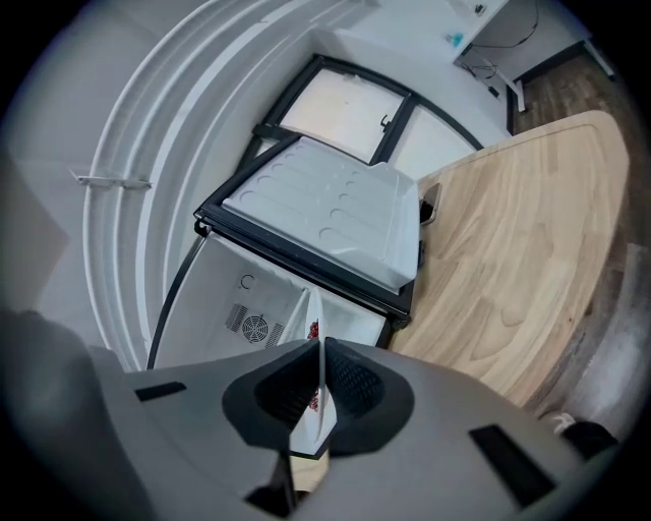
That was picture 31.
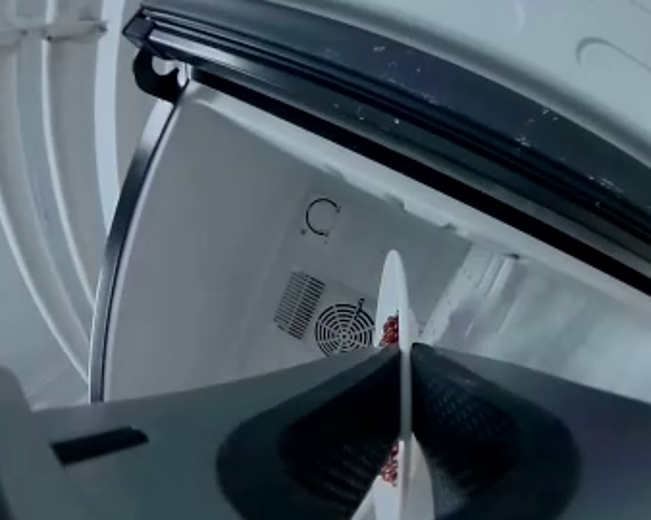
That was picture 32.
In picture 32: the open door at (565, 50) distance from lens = 8.1 cm
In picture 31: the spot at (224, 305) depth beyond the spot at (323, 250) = 17.7 cm
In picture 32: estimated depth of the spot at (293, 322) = 40.8 cm
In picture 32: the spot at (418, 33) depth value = 8.4 cm
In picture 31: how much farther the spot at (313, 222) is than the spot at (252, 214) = 4.5 cm
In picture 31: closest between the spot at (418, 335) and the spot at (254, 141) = the spot at (418, 335)
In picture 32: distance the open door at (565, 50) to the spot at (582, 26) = 2.7 cm
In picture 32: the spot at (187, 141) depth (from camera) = 19.2 cm
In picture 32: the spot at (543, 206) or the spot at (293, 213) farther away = the spot at (293, 213)
